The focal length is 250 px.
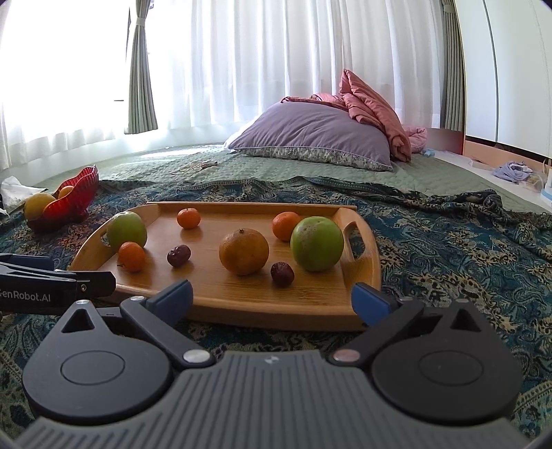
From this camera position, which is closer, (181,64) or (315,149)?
(315,149)

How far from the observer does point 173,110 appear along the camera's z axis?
165.9 cm

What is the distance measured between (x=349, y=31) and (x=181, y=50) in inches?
46.11

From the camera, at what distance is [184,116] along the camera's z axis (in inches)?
66.08

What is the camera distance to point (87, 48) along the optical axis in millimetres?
1075

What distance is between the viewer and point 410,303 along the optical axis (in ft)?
0.266

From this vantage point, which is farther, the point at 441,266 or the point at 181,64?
the point at 181,64

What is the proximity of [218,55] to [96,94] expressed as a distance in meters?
0.870

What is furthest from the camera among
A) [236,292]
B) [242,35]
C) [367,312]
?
[242,35]

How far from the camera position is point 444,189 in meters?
0.600

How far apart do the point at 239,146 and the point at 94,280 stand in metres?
1.008

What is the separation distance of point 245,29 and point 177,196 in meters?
1.500

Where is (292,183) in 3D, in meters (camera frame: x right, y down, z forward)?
(0.050, -0.091, 0.637)

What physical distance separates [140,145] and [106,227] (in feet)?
5.563

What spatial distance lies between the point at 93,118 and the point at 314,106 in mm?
1336

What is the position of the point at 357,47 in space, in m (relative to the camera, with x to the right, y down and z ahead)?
(0.569, -1.146, 1.359)

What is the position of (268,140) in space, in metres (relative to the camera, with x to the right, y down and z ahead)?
(-0.014, -0.325, 1.024)

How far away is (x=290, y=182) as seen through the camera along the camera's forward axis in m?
0.644

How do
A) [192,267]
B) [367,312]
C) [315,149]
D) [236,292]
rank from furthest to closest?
[315,149], [192,267], [236,292], [367,312]

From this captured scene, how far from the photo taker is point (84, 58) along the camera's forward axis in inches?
42.32

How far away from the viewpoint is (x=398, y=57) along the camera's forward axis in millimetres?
1314

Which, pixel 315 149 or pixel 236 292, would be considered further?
pixel 315 149

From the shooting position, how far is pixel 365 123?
93.4 centimetres
